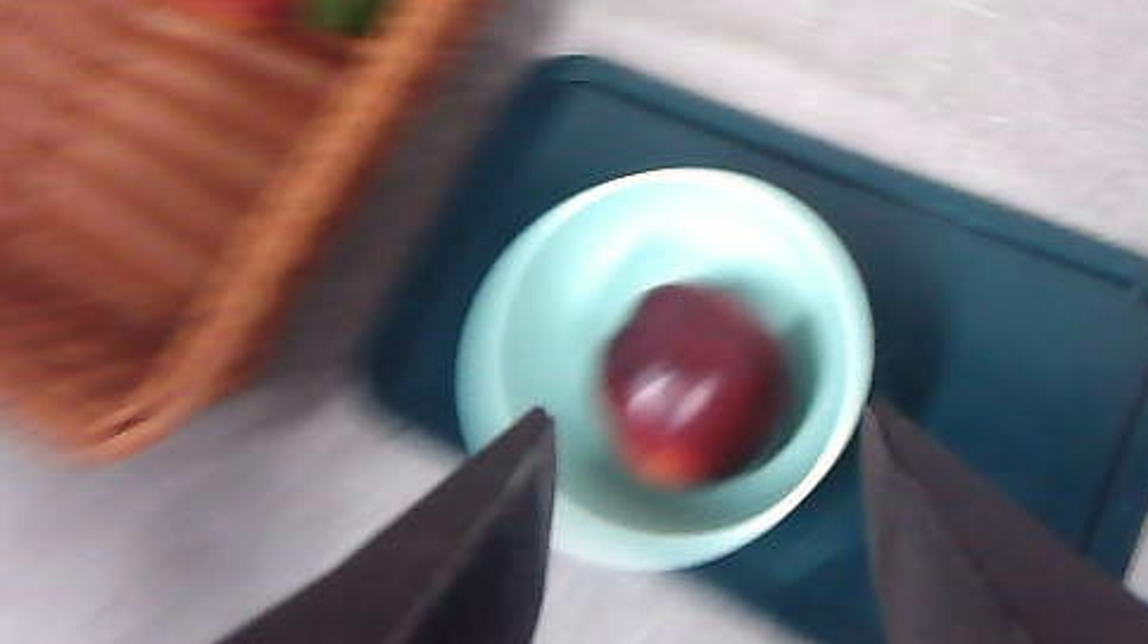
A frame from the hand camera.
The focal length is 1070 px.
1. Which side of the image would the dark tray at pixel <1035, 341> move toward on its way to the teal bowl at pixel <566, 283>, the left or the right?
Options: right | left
left
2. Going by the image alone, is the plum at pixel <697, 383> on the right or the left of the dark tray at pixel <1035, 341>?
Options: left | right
left
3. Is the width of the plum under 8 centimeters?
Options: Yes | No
Yes
